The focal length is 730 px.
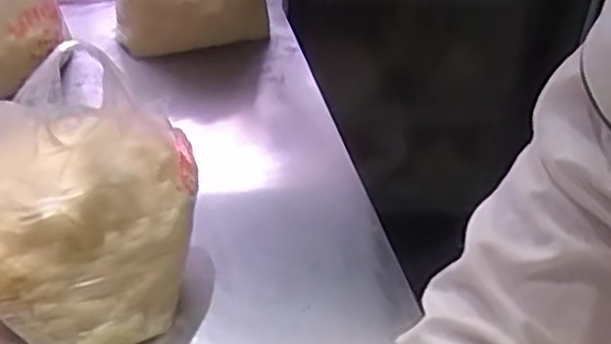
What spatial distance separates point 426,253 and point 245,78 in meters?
0.795

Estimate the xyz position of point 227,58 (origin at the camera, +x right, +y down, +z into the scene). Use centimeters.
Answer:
(-14.0, -20.1, 130.8)

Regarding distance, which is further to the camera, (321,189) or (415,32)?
(415,32)

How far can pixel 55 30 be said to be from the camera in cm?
108.3

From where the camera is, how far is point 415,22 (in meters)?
1.880

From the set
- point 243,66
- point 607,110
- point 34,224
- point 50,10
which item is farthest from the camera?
point 243,66

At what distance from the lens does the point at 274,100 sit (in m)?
1.217

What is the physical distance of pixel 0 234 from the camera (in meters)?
0.647

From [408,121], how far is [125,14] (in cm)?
95.3

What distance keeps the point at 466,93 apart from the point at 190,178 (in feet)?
4.420

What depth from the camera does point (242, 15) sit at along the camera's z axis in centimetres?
128.2

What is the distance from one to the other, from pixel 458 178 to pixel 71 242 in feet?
4.737

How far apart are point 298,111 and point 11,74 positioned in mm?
449

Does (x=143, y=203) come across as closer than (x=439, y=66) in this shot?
Yes

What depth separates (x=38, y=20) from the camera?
1049 millimetres

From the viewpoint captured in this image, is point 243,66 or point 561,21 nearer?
point 243,66

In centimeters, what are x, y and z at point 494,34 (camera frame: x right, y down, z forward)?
(48.8, -35.6, 195.6)

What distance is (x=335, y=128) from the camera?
1.180 meters

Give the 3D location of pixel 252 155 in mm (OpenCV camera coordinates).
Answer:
(-105, -33, 1439)

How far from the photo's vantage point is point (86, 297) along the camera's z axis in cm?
67.3

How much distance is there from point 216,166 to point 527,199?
105.4cm

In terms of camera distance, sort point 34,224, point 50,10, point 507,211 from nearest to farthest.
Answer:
point 507,211 < point 34,224 < point 50,10

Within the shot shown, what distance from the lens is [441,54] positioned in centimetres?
193.3
